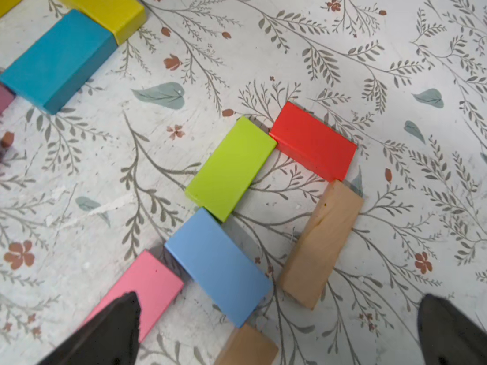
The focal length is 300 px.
* **width across the red block @ 309,141 (cm):** 3.2
* **approx. length of the blue block @ 65,56 (cm):** 6.0
* **the red block @ 309,141 overall length (cm):** 6.0
* **the plain tan wooden block @ 312,258 width across (cm):** 2.7
* **the plain tan wooden block @ 312,258 distance from lens (cm):** 18.5
* **camera range to the blue block @ 65,56 (cm):** 18.2
